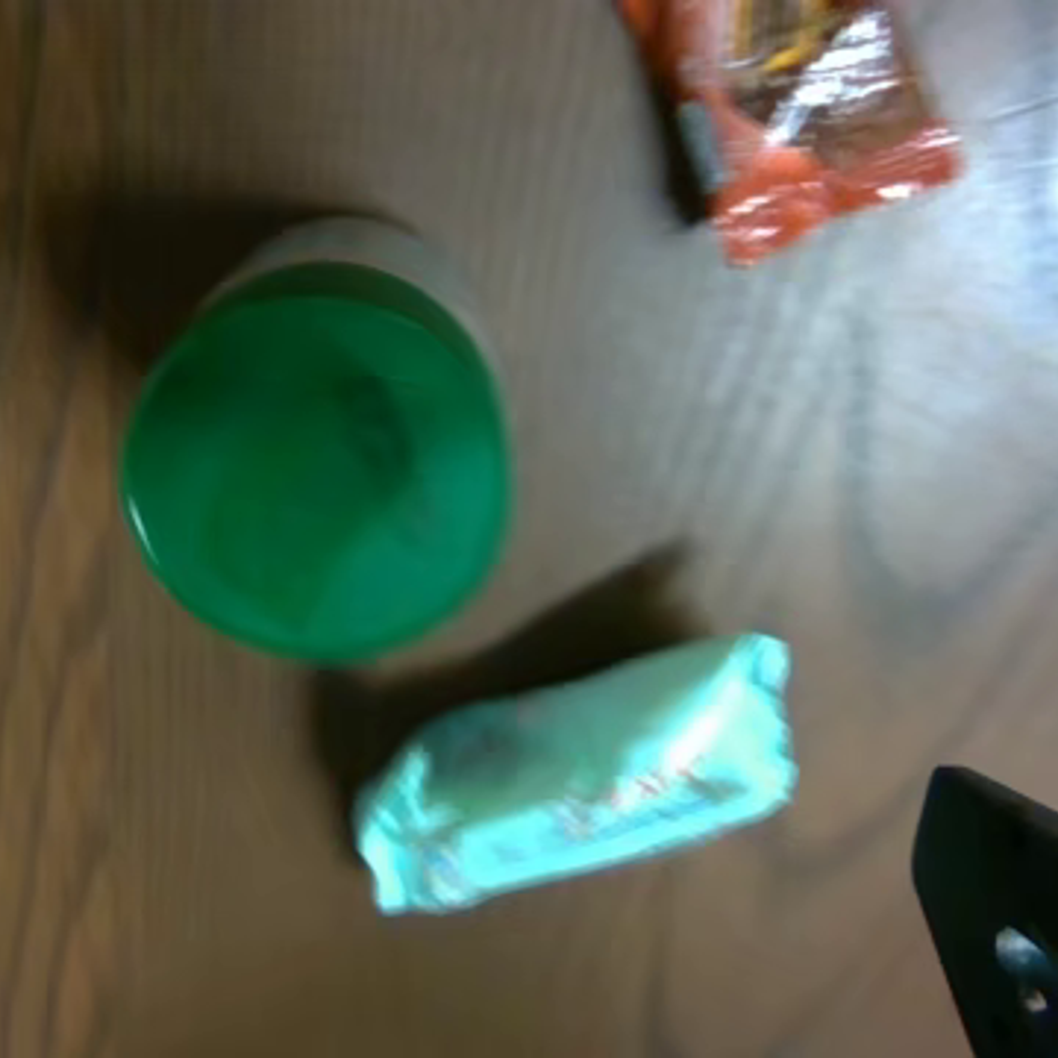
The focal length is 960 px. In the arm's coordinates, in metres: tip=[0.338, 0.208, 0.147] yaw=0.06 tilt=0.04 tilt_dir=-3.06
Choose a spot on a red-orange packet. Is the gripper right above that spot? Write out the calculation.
Red-orange packet: pixel (818, 136)
Where the gripper would land: (432, 557)
Error right in the picture: about 0.076 m
Error up in the picture: about 0.064 m
Picture right, in the arm's axes = (cos(yaw), sin(yaw)) = (cos(0.06), sin(0.06)) = (0.998, 0.060)
Picture up, in the arm's axes = (-sin(yaw), cos(yaw)) = (-0.060, 0.998)
Move = error right * picture right + error up * picture up = 0.076 * (0.998, 0.060) + 0.064 * (-0.060, 0.998) = (0.072, 0.068) m
New position = tip + move = (0.338, 0.208) + (0.072, 0.068) = (0.410, 0.276) m
Length of the move = sqrt(0.072^2 + 0.068^2) = 0.099 m
Lined up (within 0.02 m)? 0.099 >= 0.02, so no
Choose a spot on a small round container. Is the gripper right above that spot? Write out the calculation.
Small round container: pixel (315, 445)
Where the gripper would land: (432, 557)
Error right in the picture: about -0.019 m
Error up in the picture: about 0.019 m
Picture right, in the arm's axes = (cos(yaw), sin(yaw)) = (cos(0.06), sin(0.06)) = (0.998, 0.060)
Picture up, in the arm's axes = (-sin(yaw), cos(yaw)) = (-0.060, 0.998)
Move = error right * picture right + error up * picture up = -0.019 * (0.998, 0.060) + 0.019 * (-0.060, 0.998) = (-0.020, 0.018) m
New position = tip + move = (0.338, 0.208) + (-0.020, 0.018) = (0.318, 0.226) m
Length of the move = sqrt((-0.020)^2 + 0.018^2) = 0.027 m
Lined up (within 0.02 m)? 0.027 >= 0.02, so no
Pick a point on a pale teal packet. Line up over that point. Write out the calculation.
Pale teal packet: pixel (577, 777)
Where the gripper would land: (432, 557)
Error right in the picture: about 0.035 m
Error up in the picture: about -0.081 m
Picture right, in the arm's axes = (cos(yaw), sin(yaw)) = (cos(0.06), sin(0.06)) = (0.998, 0.060)
Picture up, in the arm's axes = (-sin(yaw), cos(yaw)) = (-0.060, 0.998)
Move = error right * picture right + error up * picture up = 0.035 * (0.998, 0.060) + (-0.081) * (-0.060, 0.998) = (0.040, -0.079) m
New position = tip + move = (0.338, 0.208) + (0.040, -0.079) = (0.378, 0.129) m
Length of the move = sqrt(0.040^2 + (-0.079)^2) = 0.089 m
Lined up before the move (within 0.02 m)? 0.089 >= 0.02, so no
